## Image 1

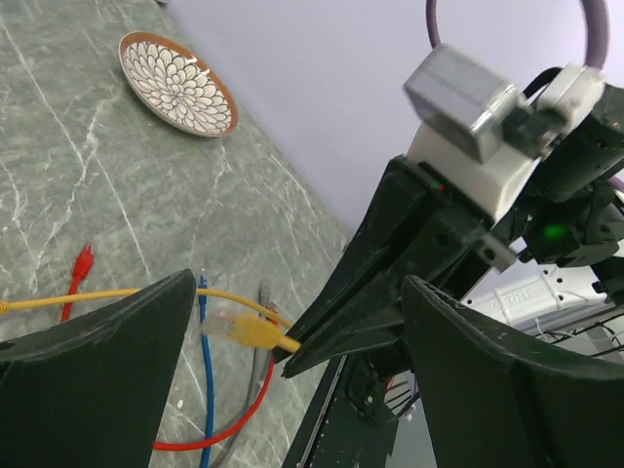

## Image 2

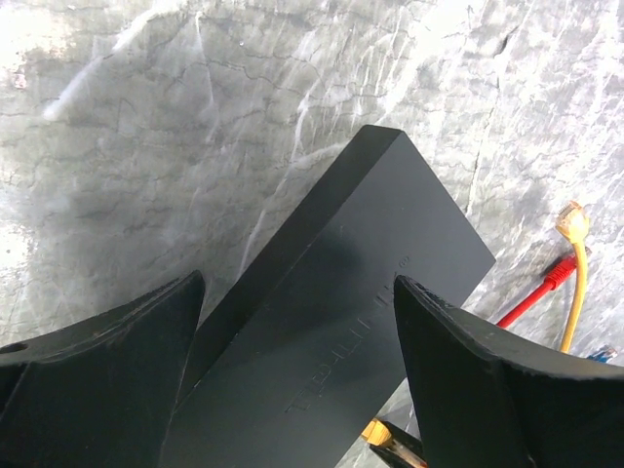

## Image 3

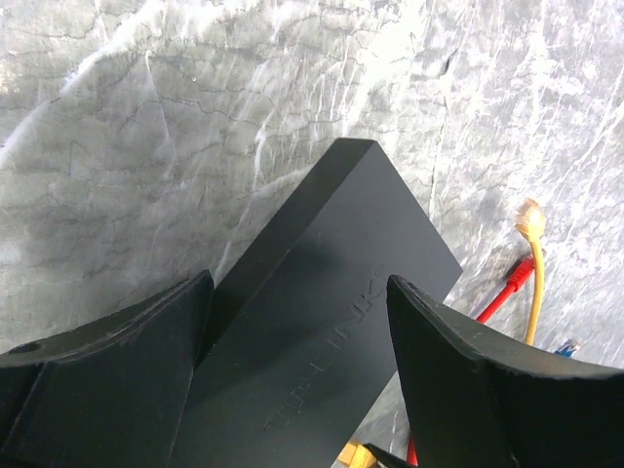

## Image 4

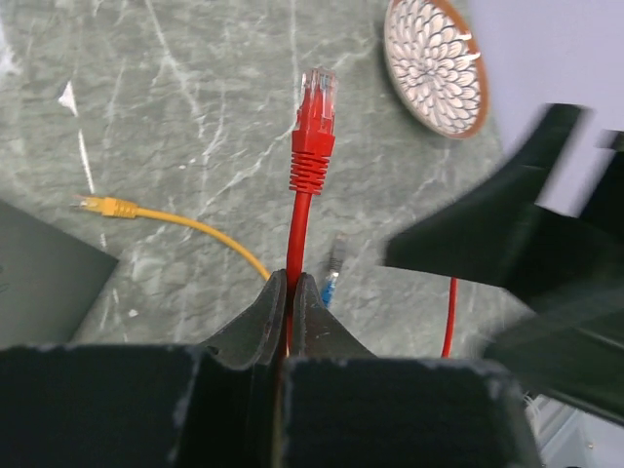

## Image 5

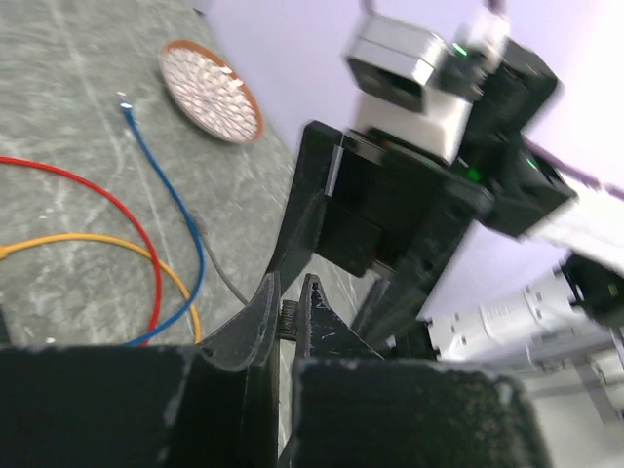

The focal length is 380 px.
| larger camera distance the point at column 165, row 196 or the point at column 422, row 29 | the point at column 165, row 196 |
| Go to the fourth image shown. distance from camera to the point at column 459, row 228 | 19.0 cm |
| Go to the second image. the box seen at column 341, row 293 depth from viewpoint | 15.6 cm |
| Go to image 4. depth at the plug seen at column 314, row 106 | 13.2 cm |
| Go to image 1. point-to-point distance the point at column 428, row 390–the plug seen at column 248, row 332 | 8.2 cm |
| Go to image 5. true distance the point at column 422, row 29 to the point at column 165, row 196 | 41.2 cm |
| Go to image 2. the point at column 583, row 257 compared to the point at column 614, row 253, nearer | the point at column 583, row 257 |
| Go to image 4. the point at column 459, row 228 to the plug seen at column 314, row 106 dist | 10.2 cm |
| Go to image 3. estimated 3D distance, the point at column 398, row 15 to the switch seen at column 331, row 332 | 14.5 cm |
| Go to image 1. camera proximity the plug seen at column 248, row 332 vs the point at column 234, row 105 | the plug seen at column 248, row 332 |
